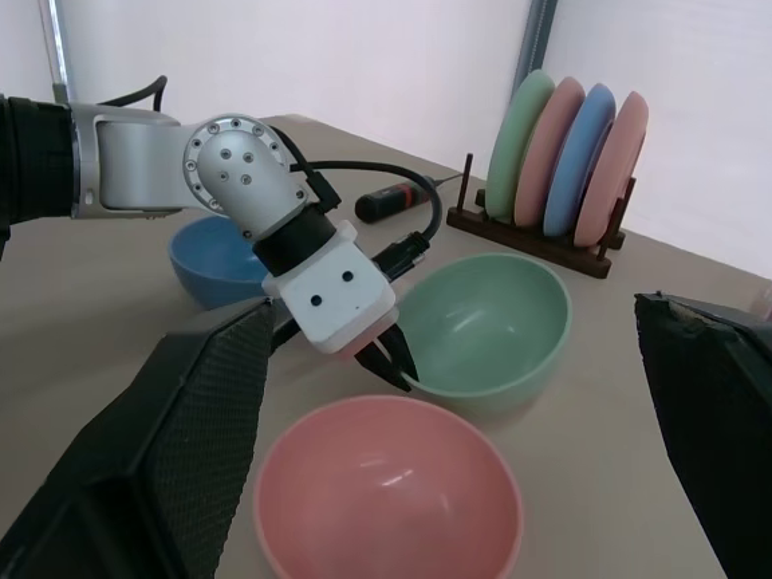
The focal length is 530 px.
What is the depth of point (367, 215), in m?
0.632
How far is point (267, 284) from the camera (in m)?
0.318
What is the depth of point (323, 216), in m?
0.320
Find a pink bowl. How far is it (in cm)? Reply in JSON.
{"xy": [379, 485], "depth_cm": 30.7}
